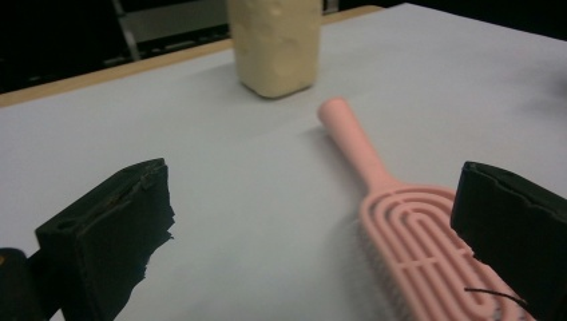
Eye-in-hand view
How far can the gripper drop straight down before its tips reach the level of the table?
3.7 inches.
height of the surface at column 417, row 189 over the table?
1.1 inches.
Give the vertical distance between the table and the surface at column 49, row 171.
0.0 inches.
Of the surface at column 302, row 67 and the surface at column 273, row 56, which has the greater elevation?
The surface at column 273, row 56.
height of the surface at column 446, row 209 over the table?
1.2 inches.
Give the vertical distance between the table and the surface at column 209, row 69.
0.0 inches.
